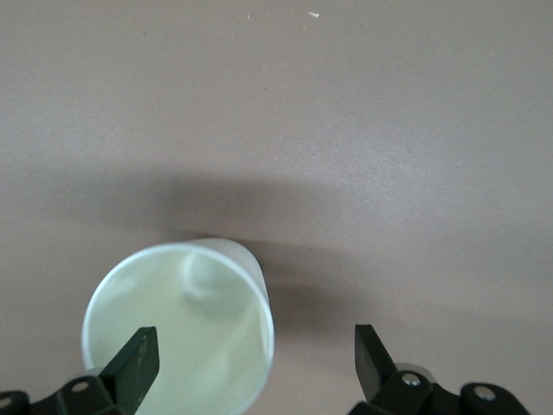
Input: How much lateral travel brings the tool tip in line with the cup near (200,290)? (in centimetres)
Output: left: 3.8
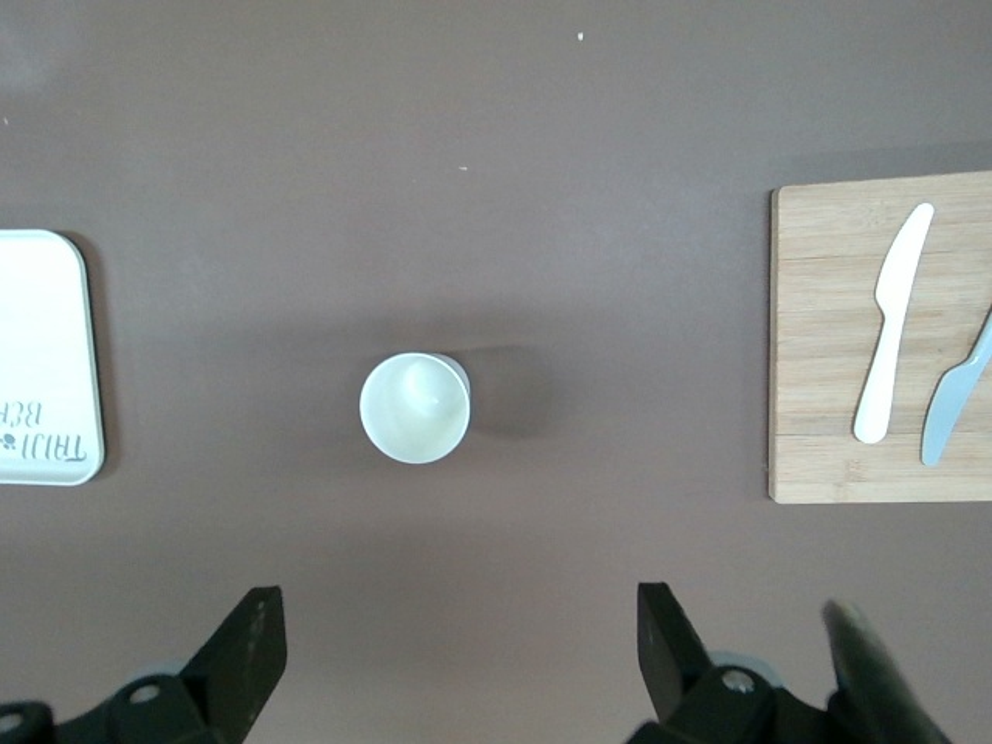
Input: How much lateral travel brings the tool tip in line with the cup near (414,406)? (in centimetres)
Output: left: 5.5
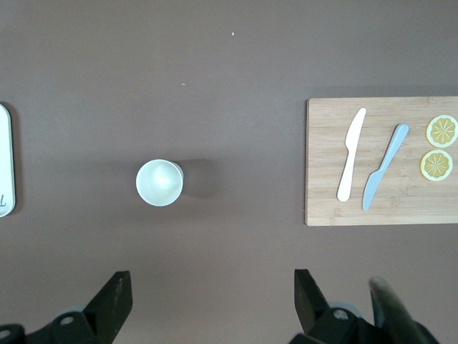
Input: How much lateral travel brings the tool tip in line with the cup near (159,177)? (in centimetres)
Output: left: 12.0
